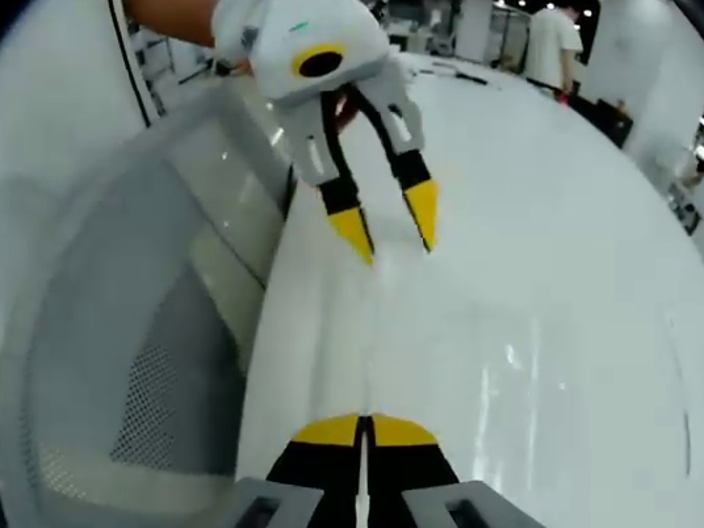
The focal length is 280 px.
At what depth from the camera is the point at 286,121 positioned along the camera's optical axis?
0.164m

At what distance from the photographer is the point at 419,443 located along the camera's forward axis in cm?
7.7

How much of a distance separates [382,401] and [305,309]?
0.103 m

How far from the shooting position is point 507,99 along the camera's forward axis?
0.738m

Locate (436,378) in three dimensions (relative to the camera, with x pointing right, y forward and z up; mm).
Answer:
(68, 203, -92)

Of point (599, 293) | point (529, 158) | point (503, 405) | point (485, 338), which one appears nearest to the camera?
point (503, 405)

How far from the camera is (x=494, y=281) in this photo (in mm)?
262

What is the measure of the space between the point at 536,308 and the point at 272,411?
269mm

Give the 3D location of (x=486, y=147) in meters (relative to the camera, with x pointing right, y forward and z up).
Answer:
(0.252, 0.450, 0.224)

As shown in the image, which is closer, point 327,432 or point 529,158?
point 327,432

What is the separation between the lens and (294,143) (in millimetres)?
171

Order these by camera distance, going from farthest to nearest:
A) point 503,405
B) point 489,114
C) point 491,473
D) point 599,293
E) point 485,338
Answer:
point 489,114
point 599,293
point 485,338
point 503,405
point 491,473

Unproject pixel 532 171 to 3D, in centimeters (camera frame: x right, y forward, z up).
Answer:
(33.1, 41.6, 17.6)

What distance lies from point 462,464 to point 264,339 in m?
0.191

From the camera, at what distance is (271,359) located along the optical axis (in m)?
0.212

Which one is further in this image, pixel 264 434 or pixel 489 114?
pixel 489 114

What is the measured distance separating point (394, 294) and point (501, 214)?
0.656ft

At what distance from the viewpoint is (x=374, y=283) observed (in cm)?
25.9

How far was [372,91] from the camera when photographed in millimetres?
151

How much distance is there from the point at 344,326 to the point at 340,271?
5.8cm

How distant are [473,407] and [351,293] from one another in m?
0.147

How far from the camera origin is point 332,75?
12.8cm
